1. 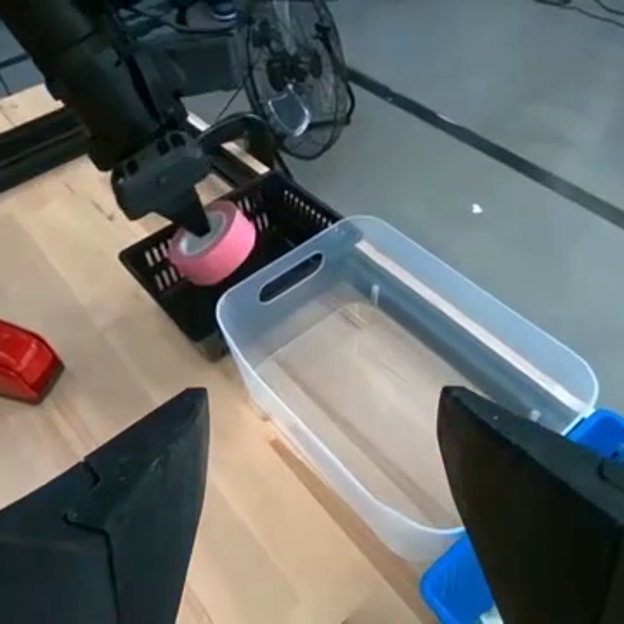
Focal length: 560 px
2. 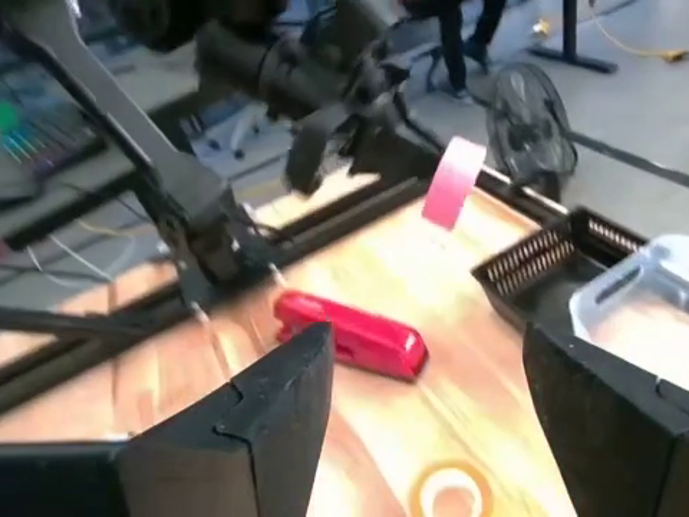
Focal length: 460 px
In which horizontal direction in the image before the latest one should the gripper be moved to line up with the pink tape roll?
Left
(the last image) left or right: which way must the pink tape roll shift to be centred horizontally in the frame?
Left
